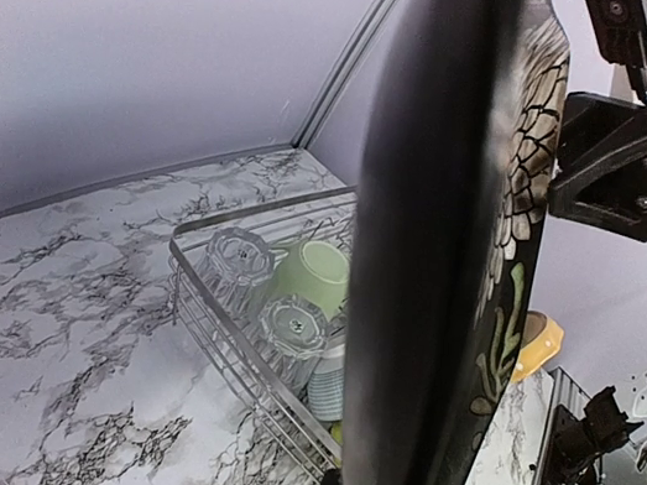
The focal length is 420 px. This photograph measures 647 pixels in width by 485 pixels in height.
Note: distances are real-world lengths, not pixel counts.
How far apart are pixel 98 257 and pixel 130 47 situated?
0.25 metres

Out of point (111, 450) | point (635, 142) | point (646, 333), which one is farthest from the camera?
point (646, 333)

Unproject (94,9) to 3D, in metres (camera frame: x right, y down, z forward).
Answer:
(-0.246, -0.248, 0.355)

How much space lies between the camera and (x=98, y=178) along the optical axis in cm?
53.2

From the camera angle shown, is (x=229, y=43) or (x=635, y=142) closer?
(x=635, y=142)

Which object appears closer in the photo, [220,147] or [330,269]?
[330,269]

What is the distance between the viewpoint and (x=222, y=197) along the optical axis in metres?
0.62

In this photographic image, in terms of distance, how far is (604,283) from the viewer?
64.1cm

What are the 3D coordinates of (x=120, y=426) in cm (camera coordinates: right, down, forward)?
(-18.3, 15.8, 31.7)

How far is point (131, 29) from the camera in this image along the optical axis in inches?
16.19

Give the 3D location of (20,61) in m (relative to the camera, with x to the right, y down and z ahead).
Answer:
(-0.312, -0.187, 0.326)

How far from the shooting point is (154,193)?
0.56m

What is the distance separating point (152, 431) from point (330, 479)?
1.033ft

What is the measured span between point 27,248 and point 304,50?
0.54 m

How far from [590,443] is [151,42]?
0.82 m

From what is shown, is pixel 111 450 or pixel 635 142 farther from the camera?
pixel 111 450

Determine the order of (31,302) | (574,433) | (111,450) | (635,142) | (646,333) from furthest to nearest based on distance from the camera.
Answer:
(646,333)
(574,433)
(31,302)
(111,450)
(635,142)

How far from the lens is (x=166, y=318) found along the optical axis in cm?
42.6

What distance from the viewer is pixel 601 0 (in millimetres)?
149

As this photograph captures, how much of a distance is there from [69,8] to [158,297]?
0.33 m

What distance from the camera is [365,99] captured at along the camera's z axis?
32.03 inches

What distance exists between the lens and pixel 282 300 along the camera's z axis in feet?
1.21

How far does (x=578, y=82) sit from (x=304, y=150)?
0.55 m
